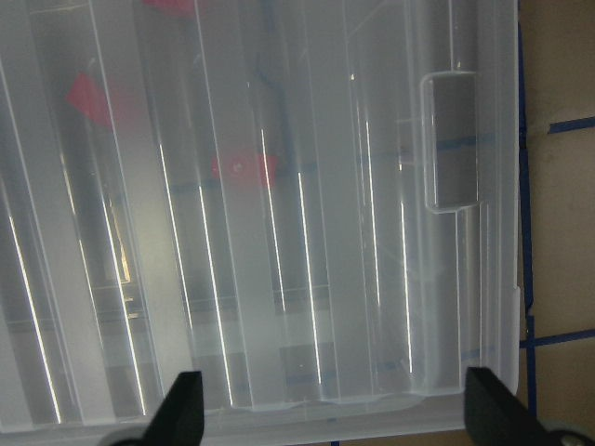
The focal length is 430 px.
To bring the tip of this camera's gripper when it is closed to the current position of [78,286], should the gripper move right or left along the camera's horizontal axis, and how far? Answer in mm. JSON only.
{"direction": "left", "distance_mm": 170}

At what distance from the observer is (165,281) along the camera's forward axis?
0.312 m

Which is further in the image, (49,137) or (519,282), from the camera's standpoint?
(519,282)

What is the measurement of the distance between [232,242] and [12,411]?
0.698ft

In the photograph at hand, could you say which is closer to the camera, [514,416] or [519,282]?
[514,416]

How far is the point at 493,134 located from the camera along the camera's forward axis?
27.6cm

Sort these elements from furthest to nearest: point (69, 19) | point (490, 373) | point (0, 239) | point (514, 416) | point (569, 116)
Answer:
1. point (569, 116)
2. point (0, 239)
3. point (69, 19)
4. point (490, 373)
5. point (514, 416)

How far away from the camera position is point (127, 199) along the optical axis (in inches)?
11.43

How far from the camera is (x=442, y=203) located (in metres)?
0.286

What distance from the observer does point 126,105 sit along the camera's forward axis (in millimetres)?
278

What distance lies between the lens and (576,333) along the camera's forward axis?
489mm

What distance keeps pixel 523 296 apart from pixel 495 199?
0.248 metres

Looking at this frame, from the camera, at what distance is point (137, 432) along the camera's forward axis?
1.078ft

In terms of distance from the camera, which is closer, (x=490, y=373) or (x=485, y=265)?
(x=490, y=373)

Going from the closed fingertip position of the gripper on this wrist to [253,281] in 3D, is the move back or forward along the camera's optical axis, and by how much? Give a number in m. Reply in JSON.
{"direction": "forward", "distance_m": 0.156}

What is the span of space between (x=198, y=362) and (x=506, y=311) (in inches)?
8.94

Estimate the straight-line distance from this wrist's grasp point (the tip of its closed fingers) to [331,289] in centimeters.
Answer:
15.8

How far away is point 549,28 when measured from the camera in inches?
16.54

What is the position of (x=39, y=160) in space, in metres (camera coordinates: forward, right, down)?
(0.284, -0.175, -0.040)

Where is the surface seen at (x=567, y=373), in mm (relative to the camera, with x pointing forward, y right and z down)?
(499, 309, 179)

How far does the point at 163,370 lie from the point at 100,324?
56mm

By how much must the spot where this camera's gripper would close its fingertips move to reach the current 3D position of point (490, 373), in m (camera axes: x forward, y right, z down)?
(-0.021, 0.050, -0.010)

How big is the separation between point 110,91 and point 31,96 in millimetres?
52

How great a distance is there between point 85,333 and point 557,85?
48.3 centimetres

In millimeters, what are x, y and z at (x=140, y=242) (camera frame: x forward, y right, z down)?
(305, -115, 16)

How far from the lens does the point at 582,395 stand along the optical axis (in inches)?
19.90

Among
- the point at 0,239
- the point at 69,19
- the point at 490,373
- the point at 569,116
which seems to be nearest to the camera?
the point at 490,373
